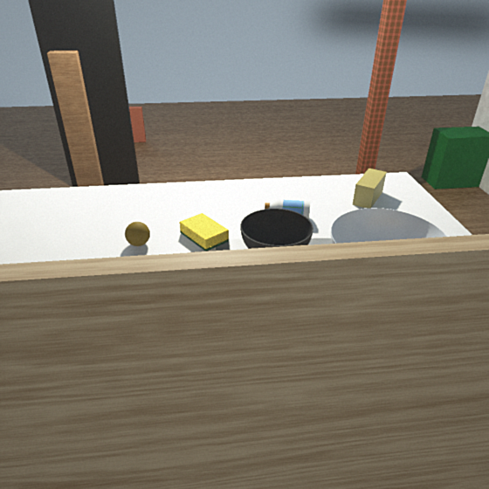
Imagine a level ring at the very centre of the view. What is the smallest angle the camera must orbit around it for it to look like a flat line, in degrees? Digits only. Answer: 34
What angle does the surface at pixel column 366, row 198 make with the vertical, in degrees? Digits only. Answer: 0
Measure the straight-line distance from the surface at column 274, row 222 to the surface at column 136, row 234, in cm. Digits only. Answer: 31
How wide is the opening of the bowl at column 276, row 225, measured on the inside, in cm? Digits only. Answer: 15
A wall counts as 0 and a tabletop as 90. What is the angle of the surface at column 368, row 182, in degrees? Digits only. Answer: 88
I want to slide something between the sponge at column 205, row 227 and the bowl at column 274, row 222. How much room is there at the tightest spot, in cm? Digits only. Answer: 4
